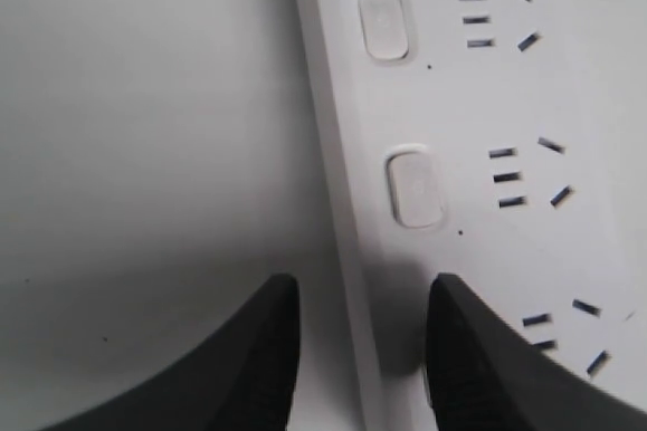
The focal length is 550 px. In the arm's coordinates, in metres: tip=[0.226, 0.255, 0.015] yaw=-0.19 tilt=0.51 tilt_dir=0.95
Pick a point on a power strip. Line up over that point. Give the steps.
Power strip: pixel (492, 92)
Where the gripper would land: (363, 345)
Offset right in the picture ≈ 0.032 m
Offset up in the picture ≈ 0.059 m
Picture right, in the arm's axes = (cos(yaw), sin(yaw)) = (cos(-0.19), sin(-0.19)) = (0.982, -0.189)
Picture up, in the arm's axes = (-sin(yaw), cos(yaw)) = (0.189, 0.982)
Move = offset right * picture right + offset up * picture up = 0.032 * (0.982, -0.189) + 0.059 * (0.189, 0.982) = (0.043, 0.052) m
Goal = tip + move = (0.226, 0.255) + (0.043, 0.052) = (0.269, 0.307) m
Length of the move = sqrt(0.043^2 + 0.052^2) = 0.067 m
Lined up before the move (within 0.02 m)? 0.067 >= 0.02, so no
